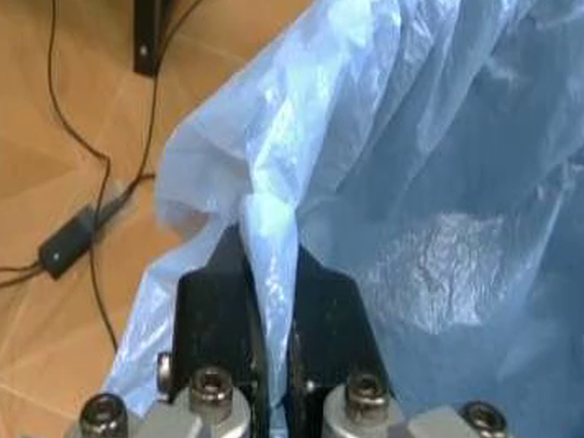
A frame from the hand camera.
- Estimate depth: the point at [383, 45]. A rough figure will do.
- 15 cm
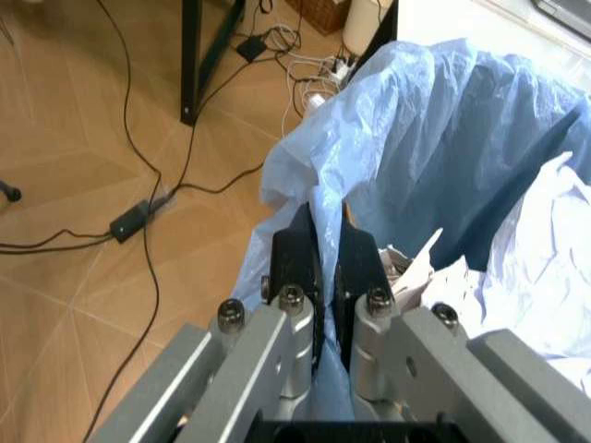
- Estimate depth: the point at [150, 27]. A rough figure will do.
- 141 cm
